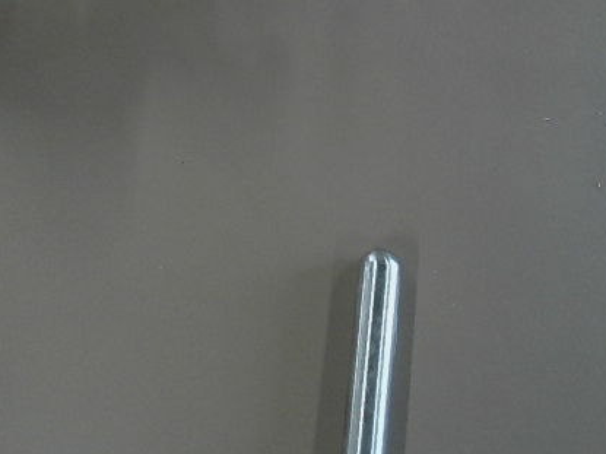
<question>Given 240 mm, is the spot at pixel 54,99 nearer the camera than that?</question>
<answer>No</answer>
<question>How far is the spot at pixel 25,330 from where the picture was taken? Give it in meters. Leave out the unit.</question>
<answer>0.393</answer>
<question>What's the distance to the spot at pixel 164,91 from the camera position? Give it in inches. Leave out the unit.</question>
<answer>15.7</answer>
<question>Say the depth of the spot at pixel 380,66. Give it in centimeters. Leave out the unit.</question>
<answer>39.6</answer>
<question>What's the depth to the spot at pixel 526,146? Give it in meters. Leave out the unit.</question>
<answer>0.390</answer>
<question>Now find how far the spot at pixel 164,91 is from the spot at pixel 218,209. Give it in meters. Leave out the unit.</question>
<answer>0.076</answer>
